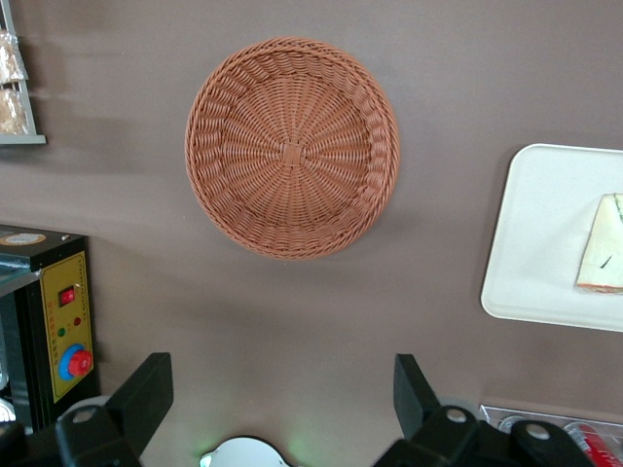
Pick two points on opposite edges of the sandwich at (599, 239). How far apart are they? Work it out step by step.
True span ≈ 13.0 cm
Edges: (599, 203), (599, 291)
Span in the image = 291 - 203 = 88 px
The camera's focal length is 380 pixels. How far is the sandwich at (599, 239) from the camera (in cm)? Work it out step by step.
Distance = focal length × true span / span in the image = 380 × 13.0 / 88 = 56.1 cm
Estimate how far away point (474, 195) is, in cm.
54.7
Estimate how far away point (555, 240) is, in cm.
55.0
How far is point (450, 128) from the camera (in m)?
0.526
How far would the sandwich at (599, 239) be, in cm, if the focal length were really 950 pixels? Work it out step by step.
Distance = focal length × true span / span in the image = 950 × 13.0 / 88 = 140.3 cm
